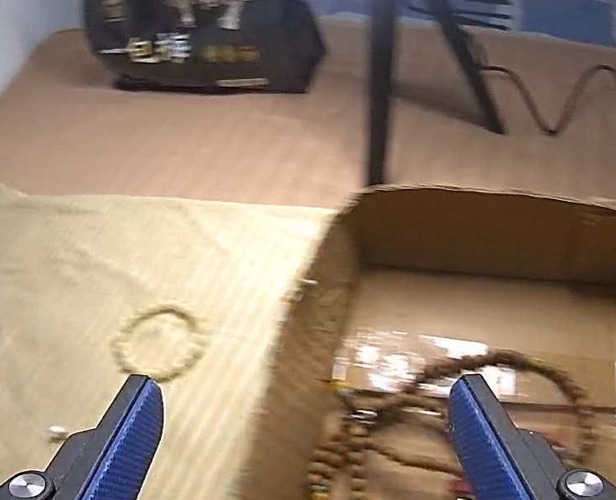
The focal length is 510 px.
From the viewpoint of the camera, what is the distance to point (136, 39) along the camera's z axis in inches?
17.71

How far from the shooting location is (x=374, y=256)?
290mm

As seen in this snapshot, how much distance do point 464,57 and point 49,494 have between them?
0.343 meters

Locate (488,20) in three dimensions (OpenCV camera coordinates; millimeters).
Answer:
(192, -245, 486)

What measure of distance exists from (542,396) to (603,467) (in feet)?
0.163

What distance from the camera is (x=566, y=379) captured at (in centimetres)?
22.5

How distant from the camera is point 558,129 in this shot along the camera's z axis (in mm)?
352

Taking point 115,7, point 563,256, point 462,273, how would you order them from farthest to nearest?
point 115,7 > point 462,273 > point 563,256

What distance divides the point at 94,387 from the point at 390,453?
18.5 centimetres

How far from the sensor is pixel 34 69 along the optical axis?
59.6cm

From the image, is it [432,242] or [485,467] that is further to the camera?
[432,242]

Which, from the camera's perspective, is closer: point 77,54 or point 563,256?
point 563,256

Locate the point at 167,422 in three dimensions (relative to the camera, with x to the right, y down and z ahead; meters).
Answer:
(-0.078, 0.096, 0.268)

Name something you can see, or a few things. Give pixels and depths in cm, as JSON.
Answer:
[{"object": "cardboard box", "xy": [492, 237], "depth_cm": 25.9}]

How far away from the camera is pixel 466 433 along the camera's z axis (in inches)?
3.91

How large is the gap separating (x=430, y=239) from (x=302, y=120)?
19.0 centimetres

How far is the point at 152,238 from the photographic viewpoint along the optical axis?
0.358 m

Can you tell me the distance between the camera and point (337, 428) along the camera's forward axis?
0.243 meters
